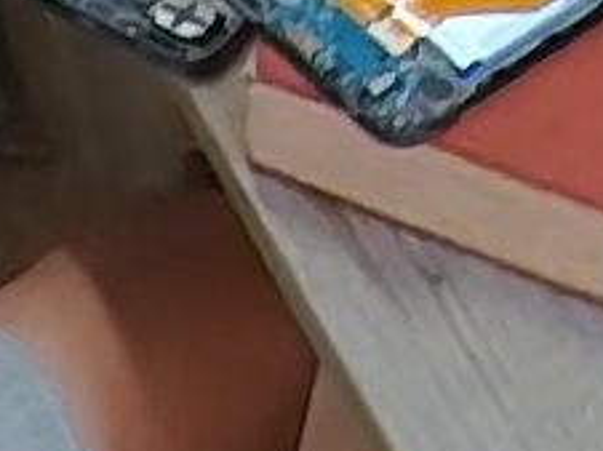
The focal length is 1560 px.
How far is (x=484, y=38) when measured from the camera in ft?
1.174

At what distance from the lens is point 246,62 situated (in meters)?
0.374

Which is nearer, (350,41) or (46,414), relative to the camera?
(350,41)

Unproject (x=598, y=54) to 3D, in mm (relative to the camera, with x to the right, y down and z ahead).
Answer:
(71, -41, 365)

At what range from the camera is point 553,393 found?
36.0 centimetres

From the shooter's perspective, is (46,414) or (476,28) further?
(46,414)

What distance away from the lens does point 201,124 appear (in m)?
0.413

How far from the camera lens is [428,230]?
0.380 metres

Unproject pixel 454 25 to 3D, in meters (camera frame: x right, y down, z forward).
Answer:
(0.036, -0.047, 0.360)

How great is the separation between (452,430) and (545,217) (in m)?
0.053

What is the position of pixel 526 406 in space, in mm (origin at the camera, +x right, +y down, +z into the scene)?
(52, 42, 359)

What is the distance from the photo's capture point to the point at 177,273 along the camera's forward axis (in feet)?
2.263

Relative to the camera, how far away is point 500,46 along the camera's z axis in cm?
35.8

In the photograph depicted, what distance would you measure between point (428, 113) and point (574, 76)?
3.8cm

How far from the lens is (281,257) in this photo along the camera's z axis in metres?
0.390

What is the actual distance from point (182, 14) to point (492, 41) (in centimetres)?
10.1

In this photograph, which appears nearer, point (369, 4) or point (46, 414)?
point (369, 4)

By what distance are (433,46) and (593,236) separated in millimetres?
57

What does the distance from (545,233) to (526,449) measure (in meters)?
0.049

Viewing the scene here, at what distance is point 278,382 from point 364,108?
0.339m

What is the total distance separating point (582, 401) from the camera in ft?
1.177
